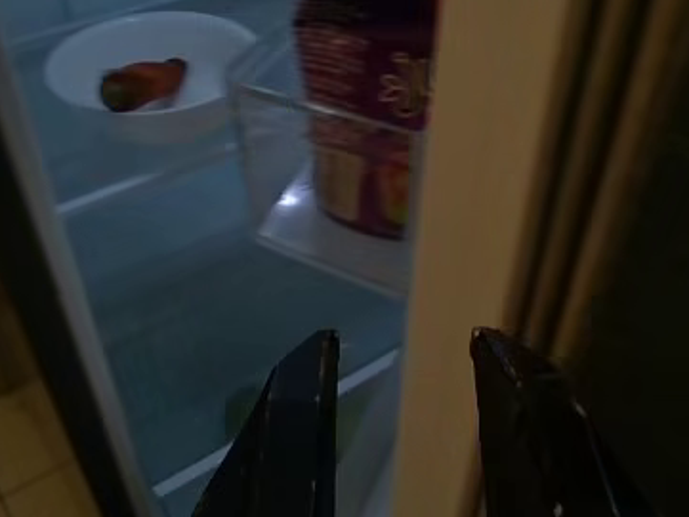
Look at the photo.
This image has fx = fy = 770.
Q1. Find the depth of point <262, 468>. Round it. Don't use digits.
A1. eight centimetres

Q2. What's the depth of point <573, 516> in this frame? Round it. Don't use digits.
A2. seven centimetres

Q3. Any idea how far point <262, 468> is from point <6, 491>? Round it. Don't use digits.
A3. one hundred centimetres

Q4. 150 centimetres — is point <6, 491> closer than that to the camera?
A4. yes

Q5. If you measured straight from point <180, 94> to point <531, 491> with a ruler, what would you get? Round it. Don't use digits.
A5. fifty-two centimetres

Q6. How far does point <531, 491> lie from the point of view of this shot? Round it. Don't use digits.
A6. eight centimetres

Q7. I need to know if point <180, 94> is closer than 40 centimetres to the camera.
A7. no

